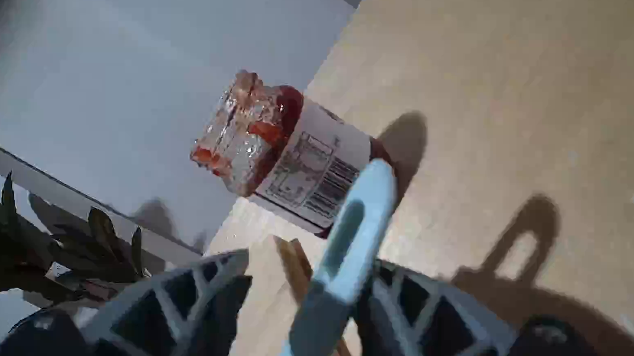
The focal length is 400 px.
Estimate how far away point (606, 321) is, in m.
0.080
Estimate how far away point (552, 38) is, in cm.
14.4
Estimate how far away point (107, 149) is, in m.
1.701
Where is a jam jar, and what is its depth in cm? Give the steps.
Pixel: (277, 148)
Edges: (259, 205), (321, 106)
Apparent size = sqrt((321 - 259)**2 + (205 - 106)**2) = 117 px
Actual size ~ 5.2 cm
Distance from the camera = focal length * actual size / apparent size = 400 * 5.2 / 117 = 17.8 cm
